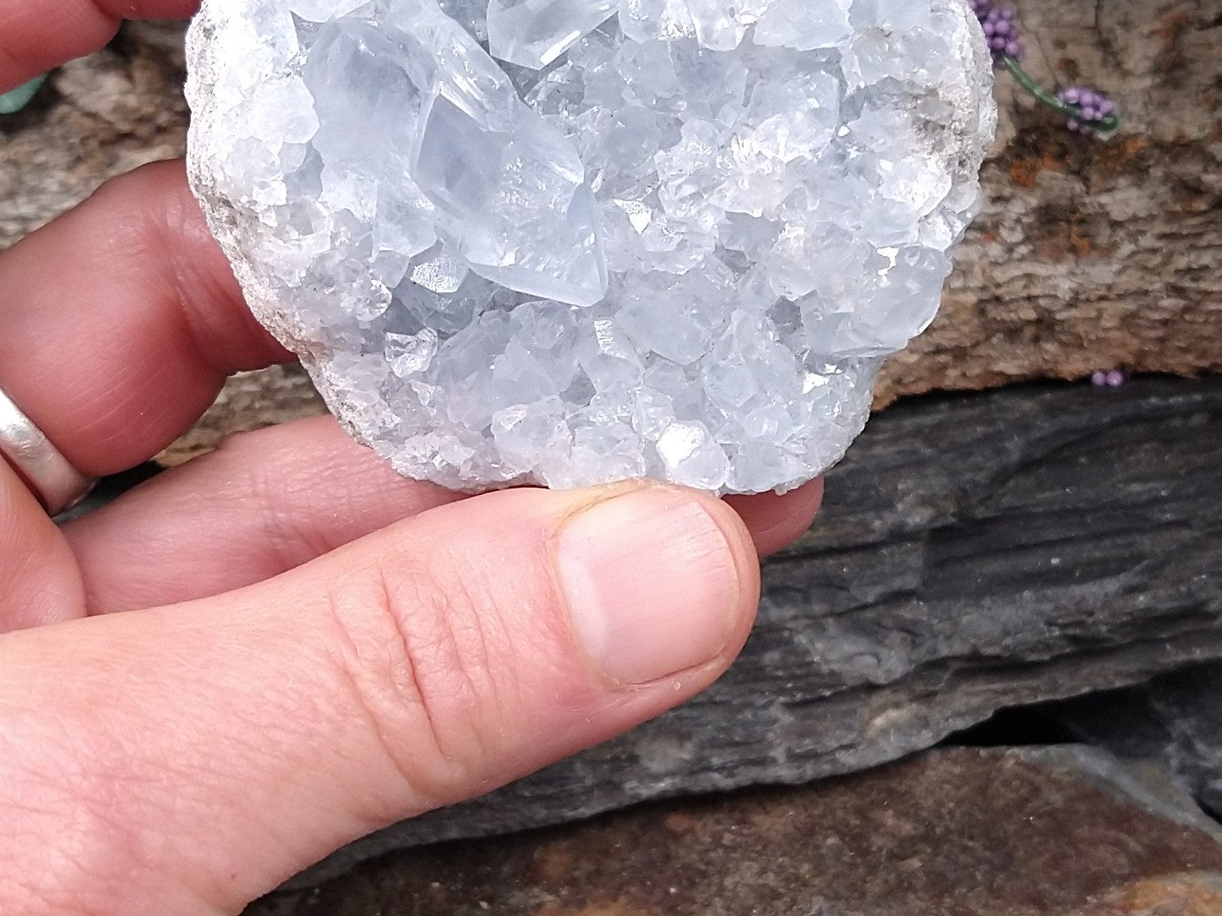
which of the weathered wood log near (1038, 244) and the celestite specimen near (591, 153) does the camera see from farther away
weathered wood log
